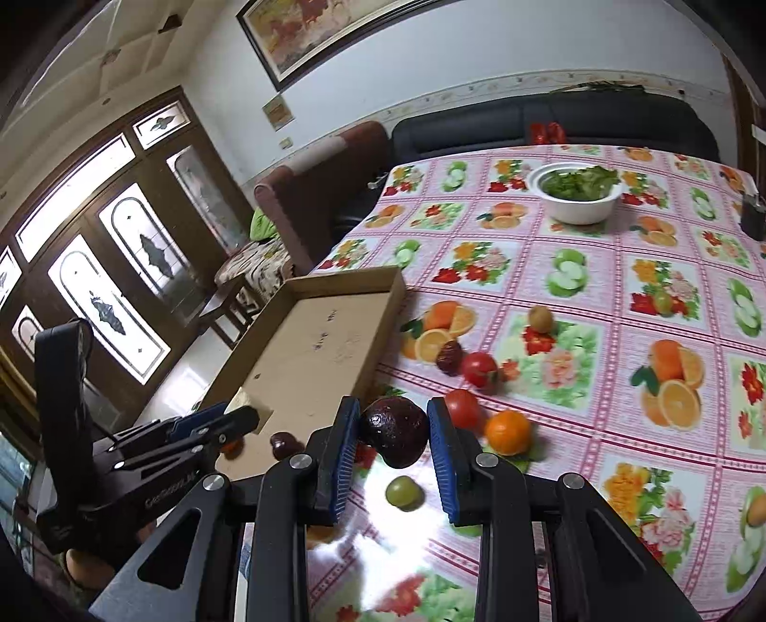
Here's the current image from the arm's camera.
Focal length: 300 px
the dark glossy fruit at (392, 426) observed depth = 0.11 meters
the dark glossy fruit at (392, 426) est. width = 0.03 meters
